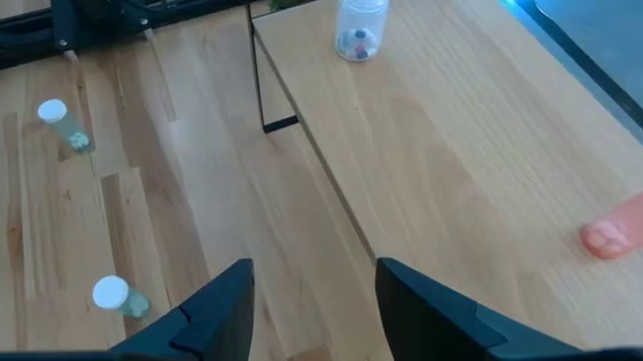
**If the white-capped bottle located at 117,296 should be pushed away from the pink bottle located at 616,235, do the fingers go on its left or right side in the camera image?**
right

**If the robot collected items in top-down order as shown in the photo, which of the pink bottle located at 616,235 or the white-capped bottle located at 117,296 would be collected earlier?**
the pink bottle

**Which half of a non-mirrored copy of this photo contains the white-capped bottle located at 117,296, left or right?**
left

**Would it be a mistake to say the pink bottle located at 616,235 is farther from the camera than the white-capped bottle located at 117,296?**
yes

